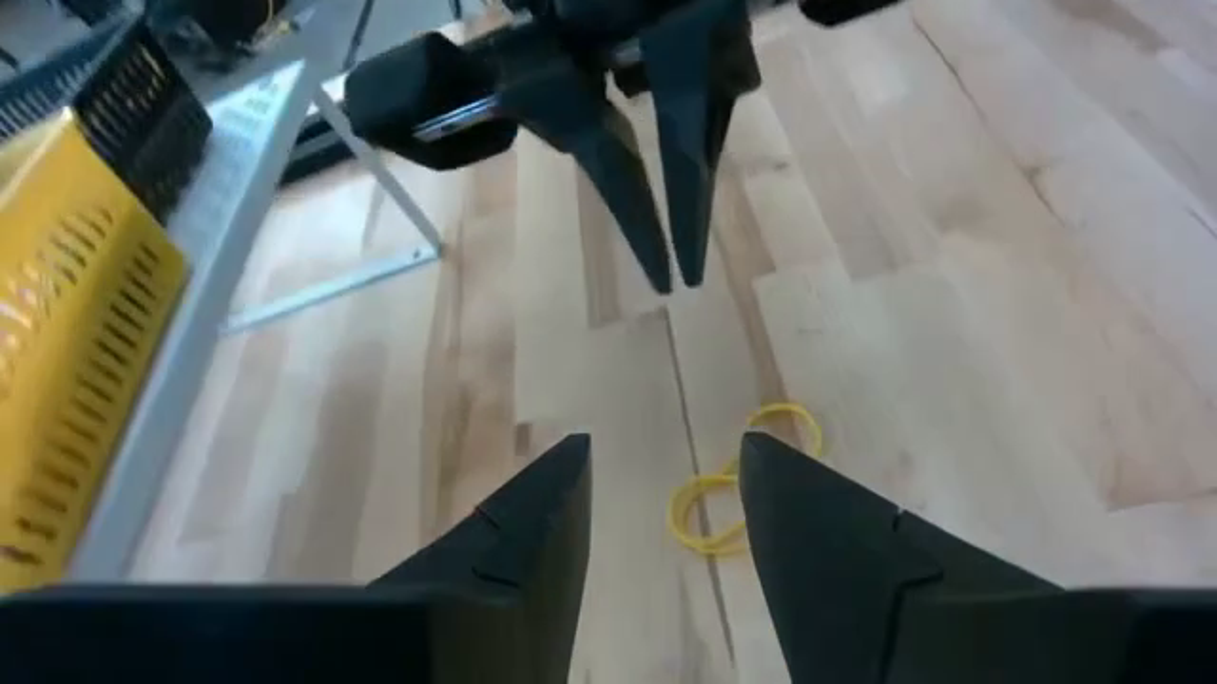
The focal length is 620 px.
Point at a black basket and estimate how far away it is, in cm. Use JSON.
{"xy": [111, 76], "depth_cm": 24.9}
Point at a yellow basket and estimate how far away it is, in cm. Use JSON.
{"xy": [90, 259], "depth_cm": 18.8}
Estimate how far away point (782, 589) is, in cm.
8.7
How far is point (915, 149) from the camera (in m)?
0.315
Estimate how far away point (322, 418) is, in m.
0.367
